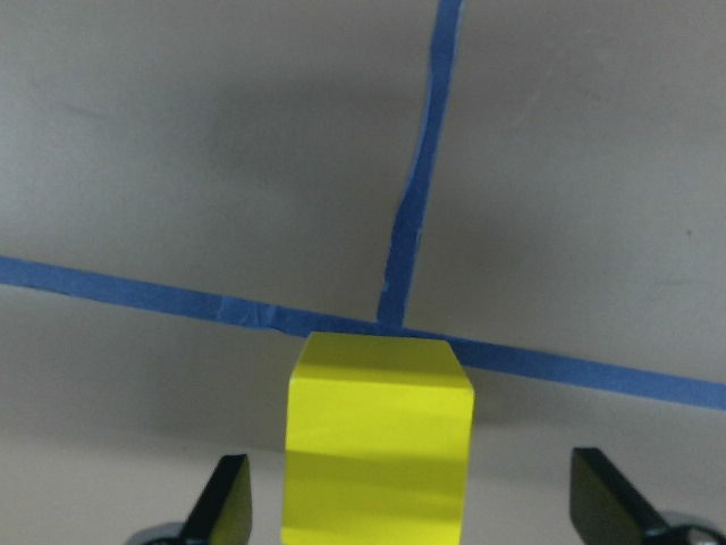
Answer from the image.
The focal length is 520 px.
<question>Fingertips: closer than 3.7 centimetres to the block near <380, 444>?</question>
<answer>Yes</answer>
